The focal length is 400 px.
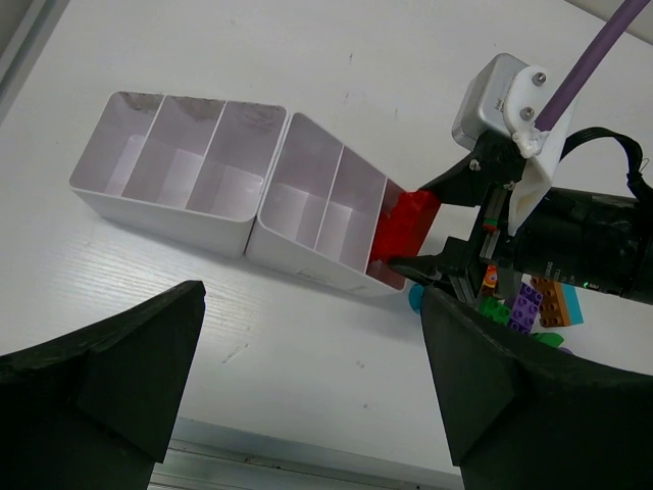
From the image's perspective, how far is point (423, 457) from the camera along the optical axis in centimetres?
40.3

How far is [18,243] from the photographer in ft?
1.134

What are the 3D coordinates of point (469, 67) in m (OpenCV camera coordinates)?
(0.193, -0.243, 0.534)

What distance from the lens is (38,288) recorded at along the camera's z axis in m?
0.343

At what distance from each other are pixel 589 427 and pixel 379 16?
56.0 cm

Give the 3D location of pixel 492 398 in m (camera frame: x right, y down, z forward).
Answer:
(0.035, 0.032, 0.085)

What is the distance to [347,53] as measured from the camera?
484 mm

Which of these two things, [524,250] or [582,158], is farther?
[582,158]

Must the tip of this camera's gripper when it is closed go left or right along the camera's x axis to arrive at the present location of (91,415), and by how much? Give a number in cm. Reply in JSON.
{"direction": "left", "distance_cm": 4.1}

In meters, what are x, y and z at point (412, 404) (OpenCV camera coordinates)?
(0.089, 0.161, 0.411)

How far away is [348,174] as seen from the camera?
365 mm

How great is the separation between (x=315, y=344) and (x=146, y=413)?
0.300 m

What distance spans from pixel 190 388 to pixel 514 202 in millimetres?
305

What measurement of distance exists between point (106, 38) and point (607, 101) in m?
0.678

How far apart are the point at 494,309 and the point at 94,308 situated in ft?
1.312

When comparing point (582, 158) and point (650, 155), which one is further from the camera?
point (650, 155)

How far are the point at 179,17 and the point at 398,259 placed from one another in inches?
14.11

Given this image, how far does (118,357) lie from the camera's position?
0.090 m

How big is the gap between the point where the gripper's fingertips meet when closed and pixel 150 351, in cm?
6.1

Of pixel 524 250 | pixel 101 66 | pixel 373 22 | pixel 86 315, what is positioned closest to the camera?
pixel 524 250

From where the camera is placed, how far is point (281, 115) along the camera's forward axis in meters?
0.301

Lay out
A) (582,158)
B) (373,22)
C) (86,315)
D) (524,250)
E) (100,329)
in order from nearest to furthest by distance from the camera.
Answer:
(100,329) → (524,250) → (86,315) → (373,22) → (582,158)

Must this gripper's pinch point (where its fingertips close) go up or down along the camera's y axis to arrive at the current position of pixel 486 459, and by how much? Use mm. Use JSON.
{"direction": "down", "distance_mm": 30}

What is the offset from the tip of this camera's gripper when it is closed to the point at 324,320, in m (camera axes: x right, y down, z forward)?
(0.005, 0.055, 0.256)

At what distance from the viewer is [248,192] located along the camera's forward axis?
15.99 inches

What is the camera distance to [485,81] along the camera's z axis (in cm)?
18.4
